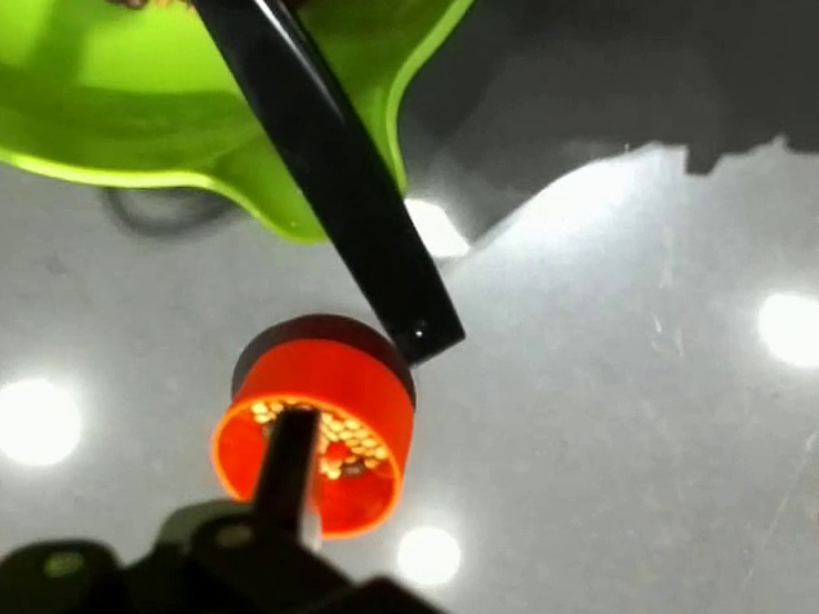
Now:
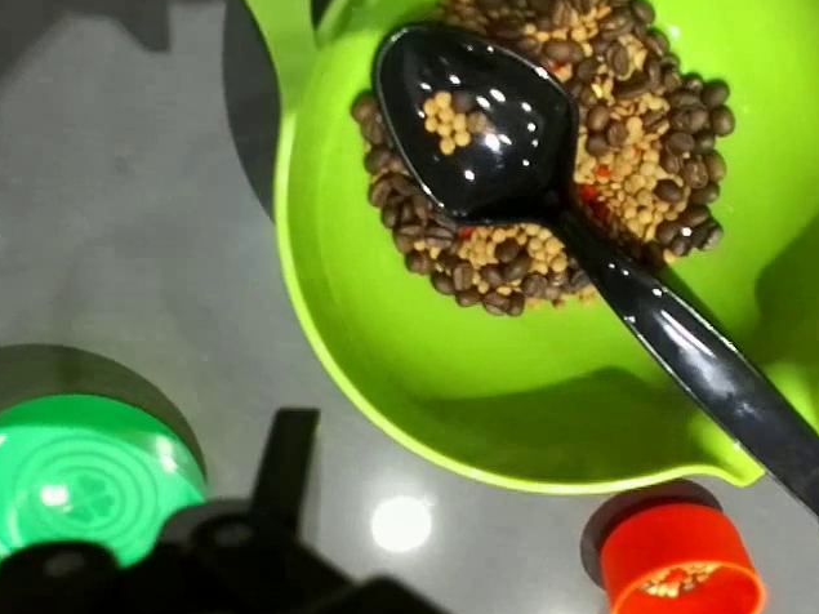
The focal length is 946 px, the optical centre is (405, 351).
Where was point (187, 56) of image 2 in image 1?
out of view
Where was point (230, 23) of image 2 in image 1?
out of view
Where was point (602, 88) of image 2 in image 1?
out of view
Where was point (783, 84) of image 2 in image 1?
out of view
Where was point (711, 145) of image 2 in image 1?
out of view
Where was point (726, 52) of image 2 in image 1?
out of view
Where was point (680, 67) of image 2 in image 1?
out of view
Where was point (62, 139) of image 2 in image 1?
out of view
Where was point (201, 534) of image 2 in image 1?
on the gripper
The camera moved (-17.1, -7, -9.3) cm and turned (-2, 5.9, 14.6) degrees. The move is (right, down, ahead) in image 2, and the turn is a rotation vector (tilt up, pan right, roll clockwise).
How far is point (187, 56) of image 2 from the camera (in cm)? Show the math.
Same point in image 1: out of view, so can't triangulate
Depth ≈ 32.2 cm
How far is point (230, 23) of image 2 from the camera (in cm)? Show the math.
Same point in image 1: out of view, so can't triangulate
Depth ≈ 31.8 cm
